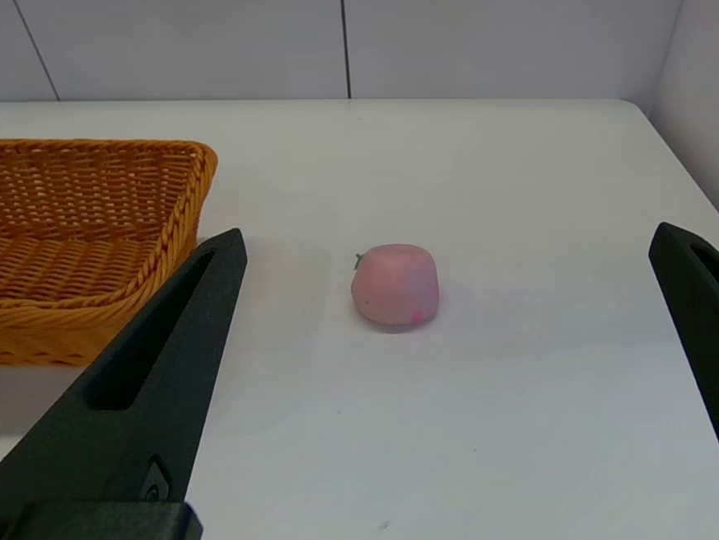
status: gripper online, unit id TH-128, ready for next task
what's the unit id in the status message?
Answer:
TH-128
If you stretched a string from point x=565, y=291 straight to the peach at pixel x=394, y=284, how long would it be? No need to be exact. Reply in plain English.
Answer:
The distance is about 15cm.
Compare the depth of point x=695, y=296 and point x=323, y=473. Which is farther? Reply in plain English.
Answer:
Point x=323, y=473 is deeper.
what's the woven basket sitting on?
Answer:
a white table
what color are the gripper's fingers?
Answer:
the gripper's fingers are black.
From the camera, how far is the peach at pixel x=394, y=284? No need to be exact. Reply in plain English.
Answer:
About 38cm from the camera.
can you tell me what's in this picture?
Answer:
a pink, rounded fruit-like object sits on a white table between two dark gripper fingers, with a brown woven basket off to the left.
